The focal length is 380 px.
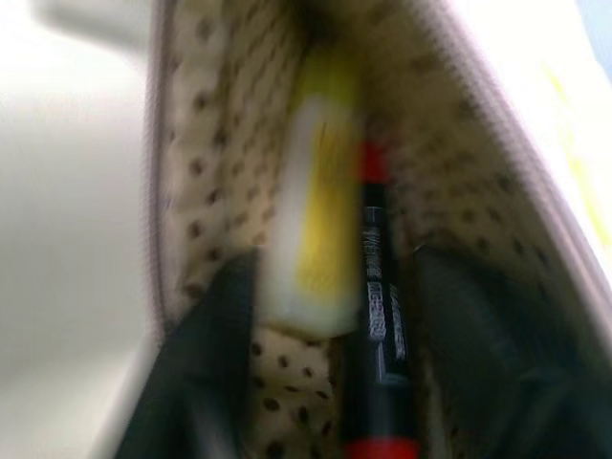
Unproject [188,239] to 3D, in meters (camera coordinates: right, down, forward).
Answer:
(-0.024, 0.002, 0.081)

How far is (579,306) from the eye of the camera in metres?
0.060

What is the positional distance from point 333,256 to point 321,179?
2.3cm

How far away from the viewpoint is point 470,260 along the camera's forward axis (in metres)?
0.083

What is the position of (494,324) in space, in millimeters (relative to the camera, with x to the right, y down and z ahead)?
(33, 16, 64)

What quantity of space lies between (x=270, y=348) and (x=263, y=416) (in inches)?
0.61

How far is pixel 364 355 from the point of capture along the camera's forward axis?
0.093 meters

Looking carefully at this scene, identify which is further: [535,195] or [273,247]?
[273,247]

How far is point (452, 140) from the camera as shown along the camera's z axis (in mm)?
76

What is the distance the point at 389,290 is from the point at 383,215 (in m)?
0.023

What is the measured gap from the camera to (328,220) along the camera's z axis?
4.17 inches

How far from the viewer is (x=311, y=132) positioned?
0.114 m

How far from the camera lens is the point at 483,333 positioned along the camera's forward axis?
0.065 metres

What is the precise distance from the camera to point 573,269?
0.194 feet

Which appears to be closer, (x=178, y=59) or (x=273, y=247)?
(x=178, y=59)

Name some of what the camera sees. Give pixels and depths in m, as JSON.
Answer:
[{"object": "highlighter", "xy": [316, 230], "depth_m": 0.104}]

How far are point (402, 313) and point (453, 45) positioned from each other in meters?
0.062
